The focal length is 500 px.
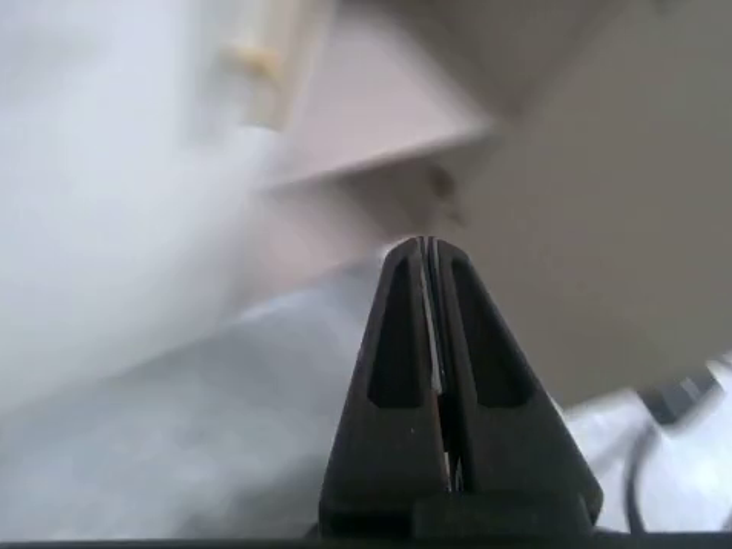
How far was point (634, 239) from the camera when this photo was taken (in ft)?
1.96

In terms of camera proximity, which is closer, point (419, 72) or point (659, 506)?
point (419, 72)

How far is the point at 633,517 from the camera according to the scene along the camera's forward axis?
87.5cm

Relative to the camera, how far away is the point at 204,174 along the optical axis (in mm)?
336

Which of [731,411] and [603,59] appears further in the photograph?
[731,411]

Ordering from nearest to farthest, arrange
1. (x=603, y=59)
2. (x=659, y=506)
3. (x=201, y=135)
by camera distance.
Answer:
(x=201, y=135), (x=603, y=59), (x=659, y=506)

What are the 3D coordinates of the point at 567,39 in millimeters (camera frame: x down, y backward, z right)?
(-264, -553, 225)

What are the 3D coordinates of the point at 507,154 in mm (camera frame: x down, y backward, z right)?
(-162, -667, 189)

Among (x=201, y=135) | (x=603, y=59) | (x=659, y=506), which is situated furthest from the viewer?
(x=659, y=506)

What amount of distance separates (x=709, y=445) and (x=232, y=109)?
118.5 centimetres

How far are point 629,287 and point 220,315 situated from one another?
51.9 centimetres

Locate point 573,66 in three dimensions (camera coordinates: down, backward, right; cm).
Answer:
(-23.5, -55.6, 23.3)

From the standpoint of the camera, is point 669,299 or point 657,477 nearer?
point 669,299

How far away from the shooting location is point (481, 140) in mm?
691

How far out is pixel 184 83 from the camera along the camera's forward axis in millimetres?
256

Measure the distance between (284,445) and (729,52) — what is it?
2.306 feet

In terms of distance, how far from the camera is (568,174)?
0.62 metres

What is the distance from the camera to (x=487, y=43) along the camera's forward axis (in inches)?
25.21

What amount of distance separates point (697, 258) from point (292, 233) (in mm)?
535

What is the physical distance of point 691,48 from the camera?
46.9cm

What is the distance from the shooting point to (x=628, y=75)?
519 mm

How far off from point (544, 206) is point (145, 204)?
1.672 feet

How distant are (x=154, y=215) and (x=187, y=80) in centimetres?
11.6
